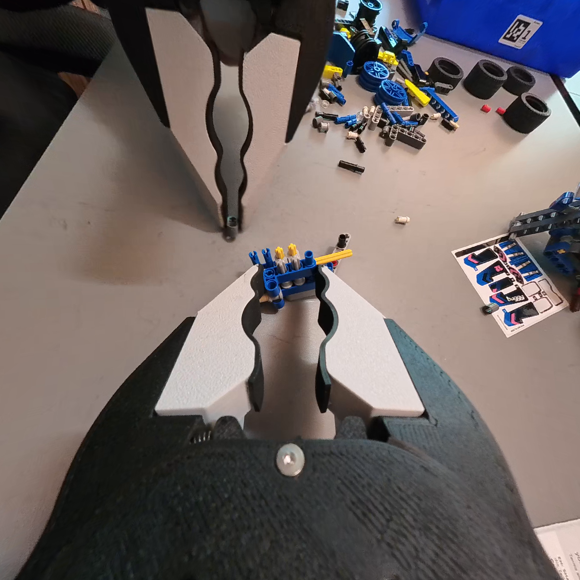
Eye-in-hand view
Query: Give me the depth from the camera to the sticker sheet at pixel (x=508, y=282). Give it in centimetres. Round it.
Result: ~21 centimetres
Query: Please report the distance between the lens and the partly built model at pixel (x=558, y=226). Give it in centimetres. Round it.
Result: ~20 centimetres
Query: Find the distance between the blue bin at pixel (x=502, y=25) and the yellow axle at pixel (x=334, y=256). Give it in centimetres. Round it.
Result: ~49 centimetres
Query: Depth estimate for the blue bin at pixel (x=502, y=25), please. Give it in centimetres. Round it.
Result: ~34 centimetres
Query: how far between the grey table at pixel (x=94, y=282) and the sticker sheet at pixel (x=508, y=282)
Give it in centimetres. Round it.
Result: ~31 centimetres
